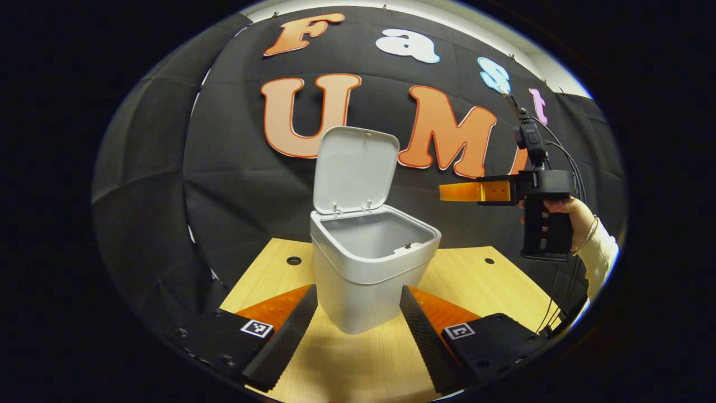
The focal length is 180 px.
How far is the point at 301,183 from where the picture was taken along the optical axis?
0.586m

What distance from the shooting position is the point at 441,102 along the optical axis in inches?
17.31

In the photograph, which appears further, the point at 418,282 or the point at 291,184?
the point at 291,184

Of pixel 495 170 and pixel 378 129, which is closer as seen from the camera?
pixel 378 129

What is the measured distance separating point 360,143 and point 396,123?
21.4 centimetres

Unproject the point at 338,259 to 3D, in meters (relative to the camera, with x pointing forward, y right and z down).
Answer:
(0.262, -0.029, 0.092)

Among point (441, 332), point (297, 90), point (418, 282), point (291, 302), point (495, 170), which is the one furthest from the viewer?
point (495, 170)

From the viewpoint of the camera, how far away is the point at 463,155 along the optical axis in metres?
0.529

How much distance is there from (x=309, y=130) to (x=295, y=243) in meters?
0.527

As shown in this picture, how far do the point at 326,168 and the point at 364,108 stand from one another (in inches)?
10.81

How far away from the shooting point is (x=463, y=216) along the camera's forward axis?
26.31 inches

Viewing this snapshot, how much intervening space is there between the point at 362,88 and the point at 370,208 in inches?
15.93

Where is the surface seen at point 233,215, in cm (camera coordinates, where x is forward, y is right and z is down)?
(59.4, -49.8, 3.7)

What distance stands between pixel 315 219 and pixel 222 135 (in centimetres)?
49.3

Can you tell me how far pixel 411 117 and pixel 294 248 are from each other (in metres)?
0.706

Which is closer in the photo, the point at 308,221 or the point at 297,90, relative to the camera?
the point at 297,90

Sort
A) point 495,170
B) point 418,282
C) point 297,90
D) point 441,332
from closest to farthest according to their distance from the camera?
point 441,332, point 418,282, point 297,90, point 495,170

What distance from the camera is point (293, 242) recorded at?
0.745m

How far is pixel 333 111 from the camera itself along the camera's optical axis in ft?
1.466

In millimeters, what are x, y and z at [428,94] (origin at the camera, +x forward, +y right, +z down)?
(429, 222, -404)

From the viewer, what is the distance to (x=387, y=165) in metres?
0.426

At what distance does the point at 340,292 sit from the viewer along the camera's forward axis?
0.281 metres

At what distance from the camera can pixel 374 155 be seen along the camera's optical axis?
39.0cm
